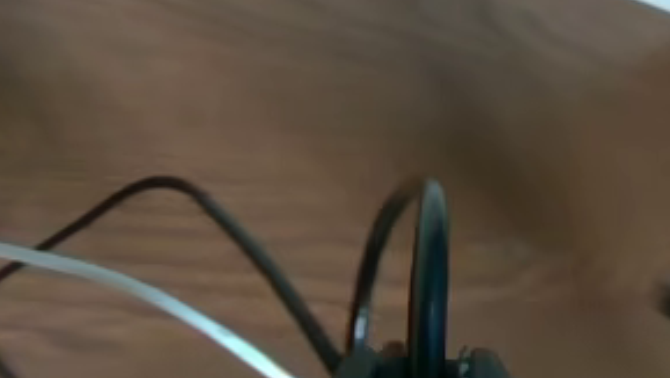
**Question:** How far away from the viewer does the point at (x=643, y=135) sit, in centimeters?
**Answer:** approximately 79.5 cm

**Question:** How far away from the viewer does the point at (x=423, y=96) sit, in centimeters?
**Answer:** approximately 60.2 cm

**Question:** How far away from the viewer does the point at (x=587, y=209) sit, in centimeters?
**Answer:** approximately 68.7 cm

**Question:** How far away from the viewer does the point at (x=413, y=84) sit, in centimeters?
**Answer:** approximately 59.8 cm

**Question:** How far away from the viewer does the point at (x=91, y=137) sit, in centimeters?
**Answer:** approximately 43.1 cm

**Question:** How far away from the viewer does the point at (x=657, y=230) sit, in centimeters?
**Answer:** approximately 75.0 cm

